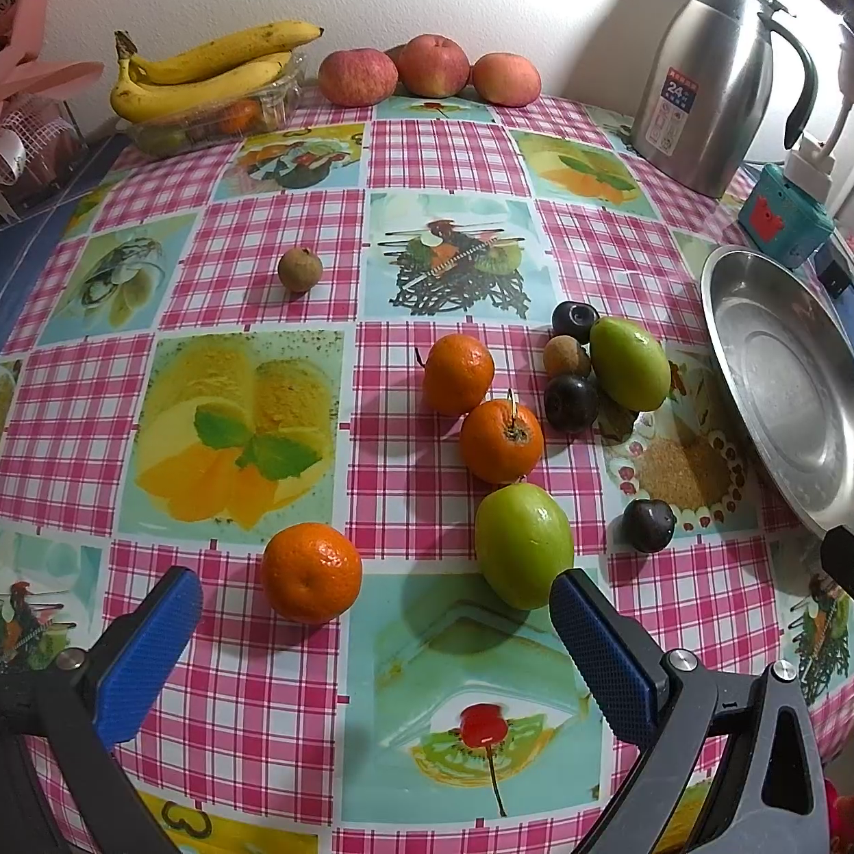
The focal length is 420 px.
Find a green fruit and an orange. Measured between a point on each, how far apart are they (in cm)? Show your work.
Green fruit: pixel (523, 533), depth ≈ 14.3 cm
Orange: pixel (310, 570), depth ≈ 14.4 cm
Gap in the image plane ≈ 7.8 cm
Depth gap = 14.4 - 14.3 = 0.1 cm
Distance = sqrt(gap in the image plane^2 + depth gap^2) = sqrt(7.8^2 + 0.1^2) = 7.8 cm
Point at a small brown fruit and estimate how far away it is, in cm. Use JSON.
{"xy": [298, 268], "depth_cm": 21.2}
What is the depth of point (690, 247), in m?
0.24
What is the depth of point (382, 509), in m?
0.19
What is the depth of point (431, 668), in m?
0.16
